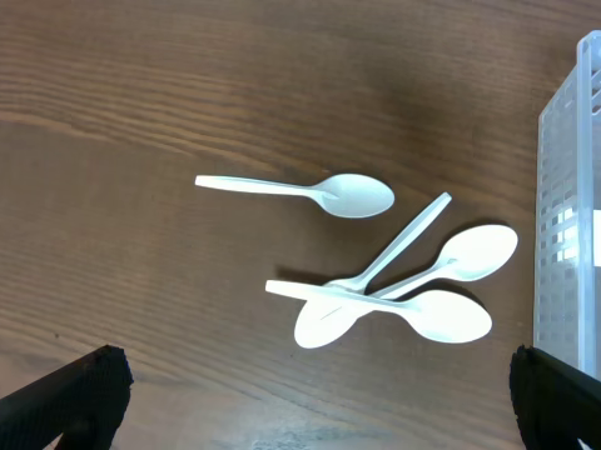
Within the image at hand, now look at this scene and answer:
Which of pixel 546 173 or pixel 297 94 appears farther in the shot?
pixel 297 94

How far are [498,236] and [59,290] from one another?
1.180 ft

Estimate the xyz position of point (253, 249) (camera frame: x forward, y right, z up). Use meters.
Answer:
(0.336, -0.038, -0.020)

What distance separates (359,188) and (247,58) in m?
0.167

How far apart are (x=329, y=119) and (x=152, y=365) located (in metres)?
0.251

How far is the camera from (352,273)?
1.061 feet

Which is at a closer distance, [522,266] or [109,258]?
[522,266]

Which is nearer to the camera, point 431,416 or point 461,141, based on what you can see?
point 431,416

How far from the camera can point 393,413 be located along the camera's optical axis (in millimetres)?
296

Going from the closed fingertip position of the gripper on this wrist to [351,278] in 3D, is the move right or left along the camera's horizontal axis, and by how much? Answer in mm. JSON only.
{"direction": "right", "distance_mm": 38}

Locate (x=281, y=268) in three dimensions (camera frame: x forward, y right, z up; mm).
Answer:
(330, -15, -35)

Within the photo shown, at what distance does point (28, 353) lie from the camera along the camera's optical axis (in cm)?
33.5

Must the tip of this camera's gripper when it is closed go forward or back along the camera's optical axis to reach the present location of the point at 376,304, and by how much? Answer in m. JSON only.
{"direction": "forward", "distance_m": 0.208}

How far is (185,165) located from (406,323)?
228mm

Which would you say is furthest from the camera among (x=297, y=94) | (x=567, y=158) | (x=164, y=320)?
(x=297, y=94)

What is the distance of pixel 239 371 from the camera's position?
1.032 feet

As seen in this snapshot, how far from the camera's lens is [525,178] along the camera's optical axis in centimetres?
32.7

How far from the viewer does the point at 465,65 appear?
1.168ft

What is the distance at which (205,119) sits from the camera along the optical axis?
1.212 feet

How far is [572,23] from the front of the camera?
0.356 metres

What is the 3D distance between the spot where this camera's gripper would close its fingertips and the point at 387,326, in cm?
23.0

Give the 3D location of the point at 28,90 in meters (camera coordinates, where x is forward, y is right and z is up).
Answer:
(0.396, -0.261, 0.129)

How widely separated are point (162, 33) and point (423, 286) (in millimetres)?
339

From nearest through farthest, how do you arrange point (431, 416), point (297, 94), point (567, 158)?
point (567, 158)
point (431, 416)
point (297, 94)

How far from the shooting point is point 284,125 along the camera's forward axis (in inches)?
14.16

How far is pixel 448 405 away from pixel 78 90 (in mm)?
424

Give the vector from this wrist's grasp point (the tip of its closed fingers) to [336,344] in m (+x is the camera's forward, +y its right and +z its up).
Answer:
(0.217, 0.025, -0.058)
